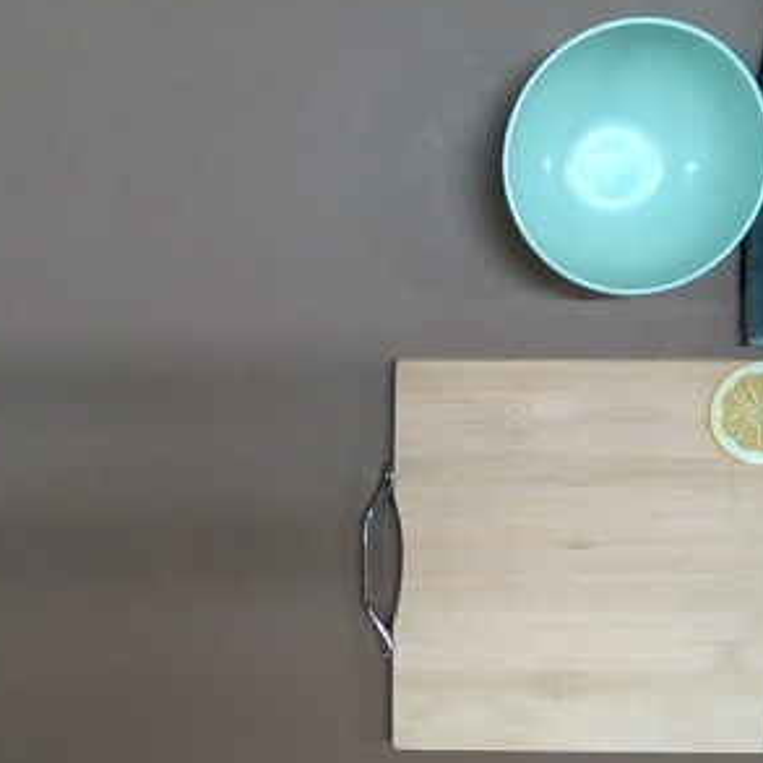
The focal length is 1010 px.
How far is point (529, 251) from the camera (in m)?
0.560
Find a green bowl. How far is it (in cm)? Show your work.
Pixel: (636, 157)
Edges: (638, 19), (638, 292)
Size in the image = 292 - 19 = 273 px
Physical size ≈ 13.5 cm
Distance = focal length · physical size / size in the image = 1010 · 13.5 / 273 = 49.9 cm
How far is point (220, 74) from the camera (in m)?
0.546
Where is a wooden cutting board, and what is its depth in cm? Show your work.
Pixel: (602, 595)
Edges: (680, 751), (684, 363)
Size in the image = √((684 - 680)² + (751 - 363)²) = 388 px
Physical size ≈ 23.5 cm
Distance = focal length · physical size / size in the image = 1010 · 23.5 / 388 = 61.2 cm
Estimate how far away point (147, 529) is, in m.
0.597
